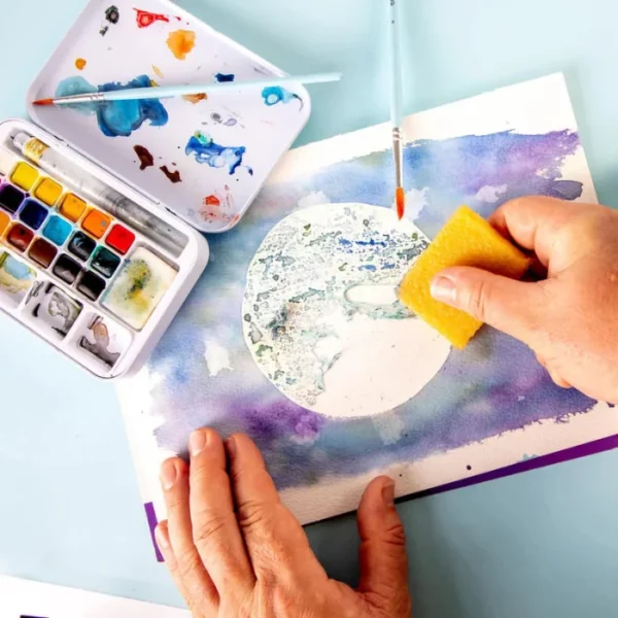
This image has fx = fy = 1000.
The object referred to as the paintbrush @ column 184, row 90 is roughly 0.18 m long.
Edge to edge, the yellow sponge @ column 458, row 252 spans 0.05 m.
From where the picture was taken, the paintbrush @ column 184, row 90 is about 0.57 m away.
